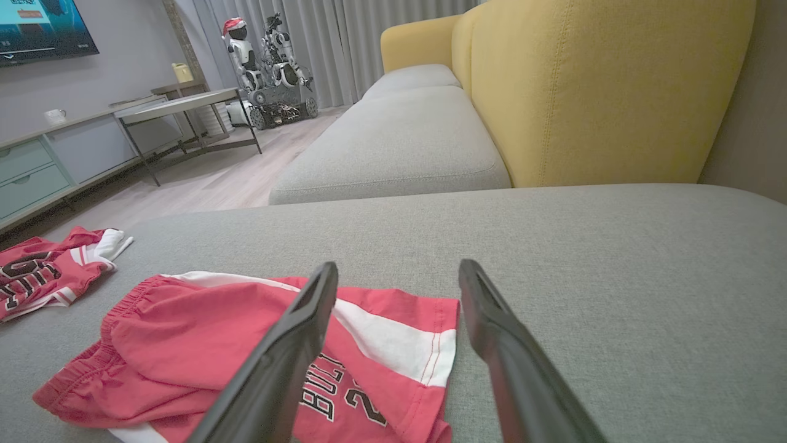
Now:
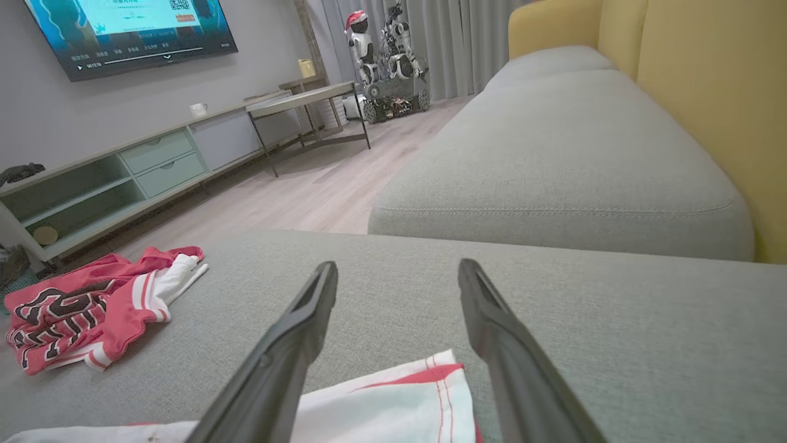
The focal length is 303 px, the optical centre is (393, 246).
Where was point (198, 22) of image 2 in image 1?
[47, 19]
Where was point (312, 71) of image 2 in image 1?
[189, 75]
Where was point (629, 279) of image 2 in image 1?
[416, 199]
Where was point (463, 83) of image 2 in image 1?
[348, 93]
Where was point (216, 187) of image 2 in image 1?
[82, 202]
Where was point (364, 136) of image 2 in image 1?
[253, 142]
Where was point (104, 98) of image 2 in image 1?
out of view
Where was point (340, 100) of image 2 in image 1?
[224, 106]
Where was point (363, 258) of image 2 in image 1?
[267, 213]
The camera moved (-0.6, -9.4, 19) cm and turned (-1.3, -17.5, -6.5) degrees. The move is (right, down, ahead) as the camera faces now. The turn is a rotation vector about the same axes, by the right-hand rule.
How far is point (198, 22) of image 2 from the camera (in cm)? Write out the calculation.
Match in image 1: (47, 19)
Lens distortion: too large to triangulate
Depth by eye: about 216.1 cm
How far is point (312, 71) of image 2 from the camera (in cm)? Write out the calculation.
Match in image 1: (189, 75)
Lens distortion: small
Corrected for the turn = (189, 75) rotated by (1.3, 17.5, 6.5) degrees = (319, 74)
Parallax in x = 319 - 312 = 7 px, too small to triangulate
Depth by eye: about 289.3 cm
